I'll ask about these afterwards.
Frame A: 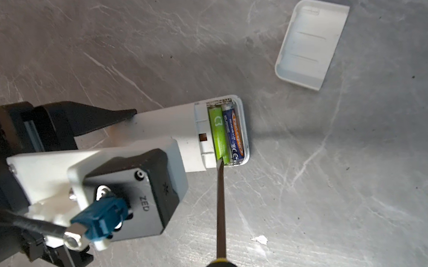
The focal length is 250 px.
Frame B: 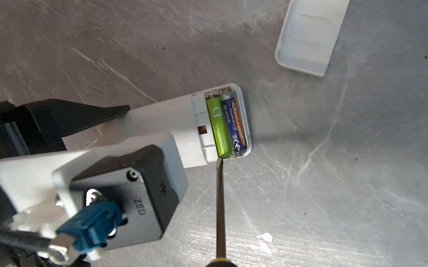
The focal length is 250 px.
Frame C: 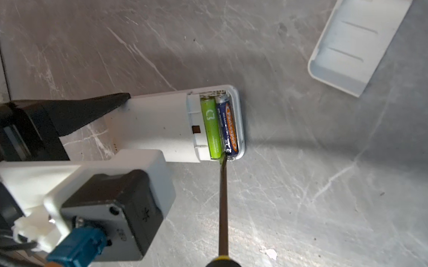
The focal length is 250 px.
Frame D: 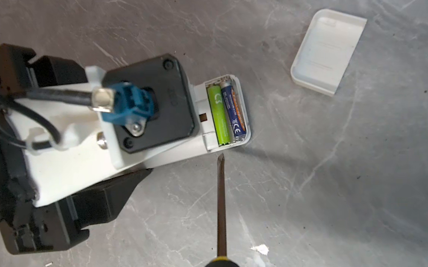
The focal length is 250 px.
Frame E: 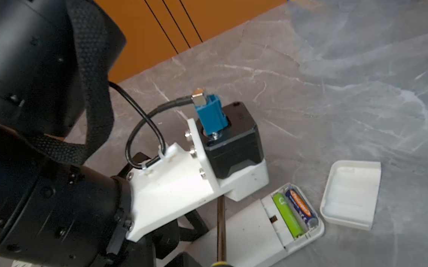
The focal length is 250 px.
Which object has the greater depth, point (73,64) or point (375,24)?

Point (375,24)

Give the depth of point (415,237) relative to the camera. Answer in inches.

6 in

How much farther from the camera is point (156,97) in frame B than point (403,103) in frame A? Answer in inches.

2 in

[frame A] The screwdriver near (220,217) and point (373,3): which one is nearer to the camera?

The screwdriver near (220,217)

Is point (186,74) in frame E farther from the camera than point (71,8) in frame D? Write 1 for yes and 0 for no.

1

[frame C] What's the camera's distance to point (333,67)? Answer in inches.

7 in

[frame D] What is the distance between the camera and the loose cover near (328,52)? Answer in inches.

8 in

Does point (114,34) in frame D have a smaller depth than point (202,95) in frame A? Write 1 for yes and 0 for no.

0

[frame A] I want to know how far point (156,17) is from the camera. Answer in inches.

10 in

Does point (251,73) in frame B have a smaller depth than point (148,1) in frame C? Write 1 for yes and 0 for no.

1

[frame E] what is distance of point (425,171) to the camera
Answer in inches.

7 in

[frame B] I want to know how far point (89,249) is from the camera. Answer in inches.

3 in

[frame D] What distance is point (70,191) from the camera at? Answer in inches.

5 in

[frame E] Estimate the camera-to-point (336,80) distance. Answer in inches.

12 in

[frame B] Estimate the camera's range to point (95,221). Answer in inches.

3 in

